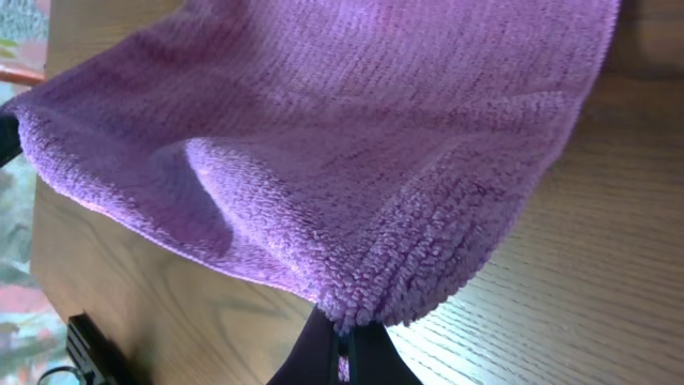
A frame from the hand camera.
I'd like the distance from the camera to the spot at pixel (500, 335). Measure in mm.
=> 188
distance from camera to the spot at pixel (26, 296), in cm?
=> 102.4
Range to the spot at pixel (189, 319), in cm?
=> 37.9
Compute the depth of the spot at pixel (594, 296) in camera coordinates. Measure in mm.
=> 163
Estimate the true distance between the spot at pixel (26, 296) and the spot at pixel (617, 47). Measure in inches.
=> 55.9
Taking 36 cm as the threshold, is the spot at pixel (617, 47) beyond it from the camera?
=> No.
